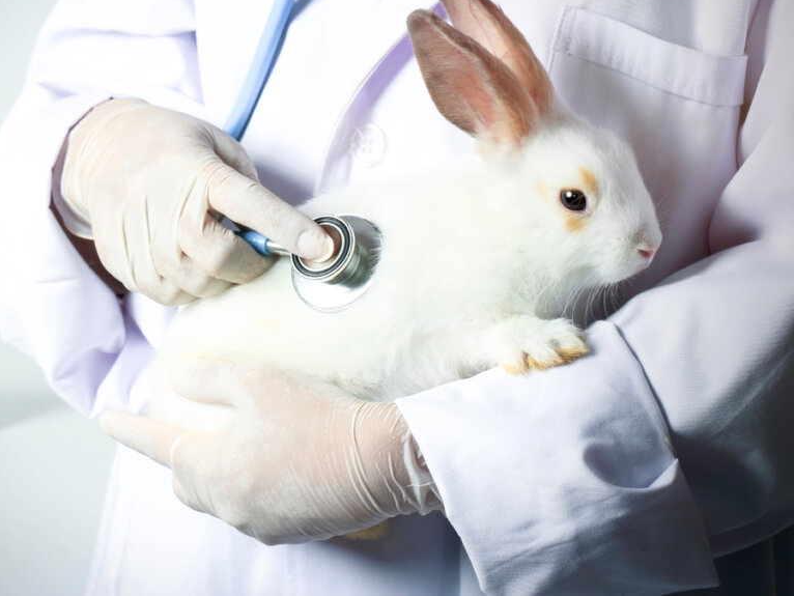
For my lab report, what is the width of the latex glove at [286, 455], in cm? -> Roughly 8.0 centimeters.
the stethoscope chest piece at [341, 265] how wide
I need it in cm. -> 4.9 centimeters, roughly.
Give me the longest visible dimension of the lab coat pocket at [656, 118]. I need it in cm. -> Maybe 13.5 centimeters.
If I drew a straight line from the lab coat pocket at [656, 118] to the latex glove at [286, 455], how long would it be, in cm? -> Approximately 25.0 centimeters.
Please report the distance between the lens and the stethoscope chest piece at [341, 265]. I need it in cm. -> I'd estimate 54.8 centimeters.
